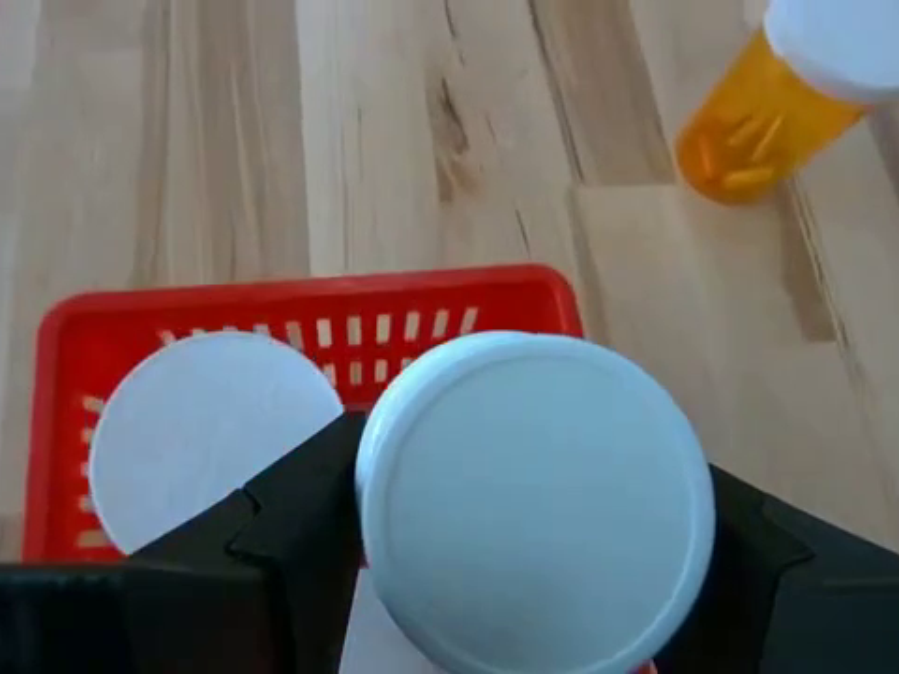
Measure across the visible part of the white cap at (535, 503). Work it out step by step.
True size ≈ 3.8 cm
Edges: (360, 503), (712, 503)
Size in pixels = 712 − 360 = 352 px
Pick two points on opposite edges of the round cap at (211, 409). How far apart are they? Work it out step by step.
True size ≈ 4.2 cm
Edges: (93, 489), (298, 352)
Size in pixels = √((298 − 93)² + (489 − 352)²) = 247 px
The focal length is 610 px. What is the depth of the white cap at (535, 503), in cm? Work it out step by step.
Distance = focal length × true size / size in pixels = 610 × 3.8 / 352 = 6.6 cm
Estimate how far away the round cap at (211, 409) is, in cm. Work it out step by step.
Distance = focal length × true size / size in pixels = 610 × 4.2 / 247 = 10.4 cm
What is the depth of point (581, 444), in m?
0.065
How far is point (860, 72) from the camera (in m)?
0.160
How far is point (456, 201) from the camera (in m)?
0.207
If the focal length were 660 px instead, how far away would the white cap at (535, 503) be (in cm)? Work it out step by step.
Distance = focal length × true size / size in pixels = 660 × 3.8 / 352 = 7.1 cm
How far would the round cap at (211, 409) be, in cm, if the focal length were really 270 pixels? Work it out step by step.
Distance = focal length × true size / size in pixels = 270 × 4.2 / 247 = 4.6 cm
